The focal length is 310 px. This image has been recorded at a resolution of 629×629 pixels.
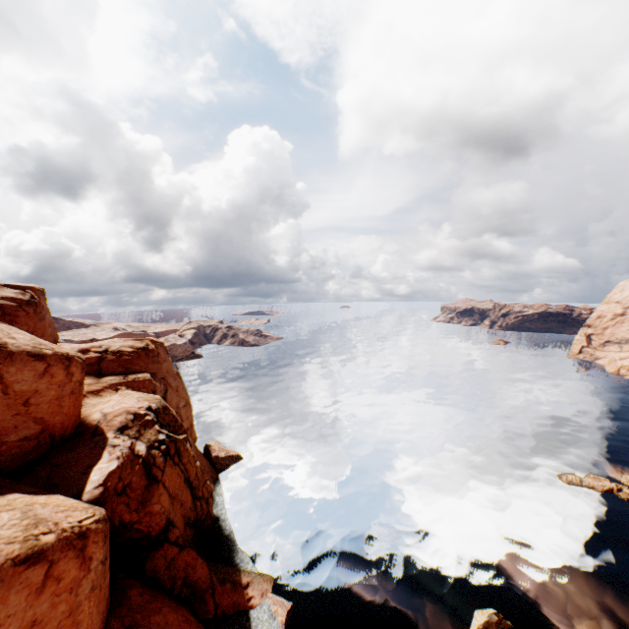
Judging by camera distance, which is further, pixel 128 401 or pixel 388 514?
pixel 388 514

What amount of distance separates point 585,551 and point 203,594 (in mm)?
36839

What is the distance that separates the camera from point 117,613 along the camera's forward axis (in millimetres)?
20203

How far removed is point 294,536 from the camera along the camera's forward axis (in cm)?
3472

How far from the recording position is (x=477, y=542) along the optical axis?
33.3 meters

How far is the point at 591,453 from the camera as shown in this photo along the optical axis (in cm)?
4962

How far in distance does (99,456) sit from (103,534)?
23.8 feet

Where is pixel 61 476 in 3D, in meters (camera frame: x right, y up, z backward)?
(-19.49, -12.45, -24.22)

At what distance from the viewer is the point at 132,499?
2488cm

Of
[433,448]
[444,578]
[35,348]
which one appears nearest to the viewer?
[35,348]

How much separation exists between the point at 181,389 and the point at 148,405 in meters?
23.2

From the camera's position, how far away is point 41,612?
15.8 metres

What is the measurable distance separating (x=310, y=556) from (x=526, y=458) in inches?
1468

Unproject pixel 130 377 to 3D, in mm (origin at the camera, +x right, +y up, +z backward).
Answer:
(-25891, -8907, -44188)

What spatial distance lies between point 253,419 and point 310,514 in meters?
30.8

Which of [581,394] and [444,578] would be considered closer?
[444,578]

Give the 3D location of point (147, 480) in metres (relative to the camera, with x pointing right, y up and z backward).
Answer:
(-14.17, -14.09, -26.75)

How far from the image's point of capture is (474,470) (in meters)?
46.0

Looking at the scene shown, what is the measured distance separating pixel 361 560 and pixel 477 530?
13833 mm

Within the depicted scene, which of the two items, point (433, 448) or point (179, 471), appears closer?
point (179, 471)

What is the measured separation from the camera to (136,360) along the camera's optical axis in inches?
1845

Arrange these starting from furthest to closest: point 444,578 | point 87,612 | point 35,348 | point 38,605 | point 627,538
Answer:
point 627,538, point 444,578, point 35,348, point 87,612, point 38,605

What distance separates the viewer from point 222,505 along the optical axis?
39.8 m
